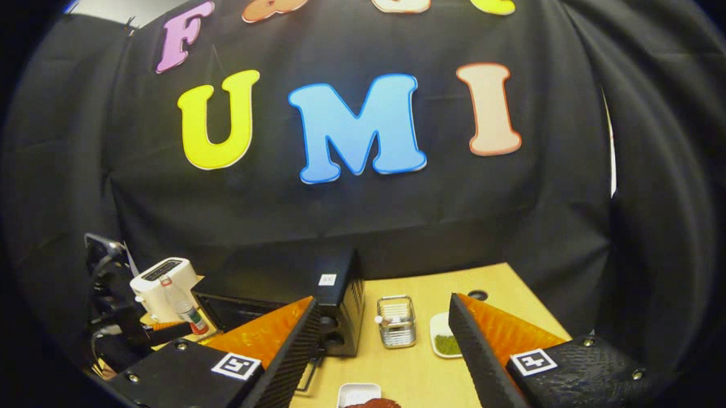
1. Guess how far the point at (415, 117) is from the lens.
About 63.0 cm.
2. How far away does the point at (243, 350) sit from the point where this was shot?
About 8.3 cm.
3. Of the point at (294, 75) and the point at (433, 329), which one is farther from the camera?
The point at (294, 75).
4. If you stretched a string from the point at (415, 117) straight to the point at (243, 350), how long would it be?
About 66.1 cm.
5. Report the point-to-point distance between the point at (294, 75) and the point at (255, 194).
About 39.5 cm.
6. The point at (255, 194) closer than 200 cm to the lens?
Yep.
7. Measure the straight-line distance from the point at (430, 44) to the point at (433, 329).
About 81.3 cm.
